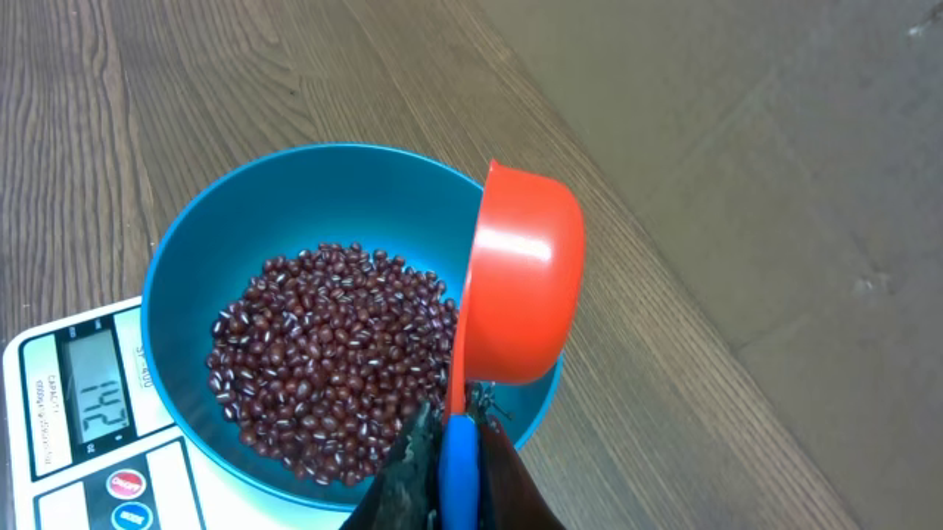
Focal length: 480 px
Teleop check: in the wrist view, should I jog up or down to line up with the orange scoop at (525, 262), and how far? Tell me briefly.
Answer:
Just 2.6 cm up.
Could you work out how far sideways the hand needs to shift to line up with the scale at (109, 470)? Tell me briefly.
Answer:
My estimate is 15.6 cm left.
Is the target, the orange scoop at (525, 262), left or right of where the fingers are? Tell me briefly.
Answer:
Should be right.
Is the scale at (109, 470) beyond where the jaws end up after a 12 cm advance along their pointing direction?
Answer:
no
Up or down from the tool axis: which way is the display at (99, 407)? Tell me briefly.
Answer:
The gripper should go down.
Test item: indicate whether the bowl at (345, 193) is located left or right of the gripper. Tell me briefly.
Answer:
Left, that's it.
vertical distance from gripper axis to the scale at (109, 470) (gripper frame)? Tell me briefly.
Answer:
About 9.6 cm down.
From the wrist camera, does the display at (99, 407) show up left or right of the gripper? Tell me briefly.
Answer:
Left, I think.
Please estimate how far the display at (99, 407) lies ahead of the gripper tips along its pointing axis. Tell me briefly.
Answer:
9.9 cm.
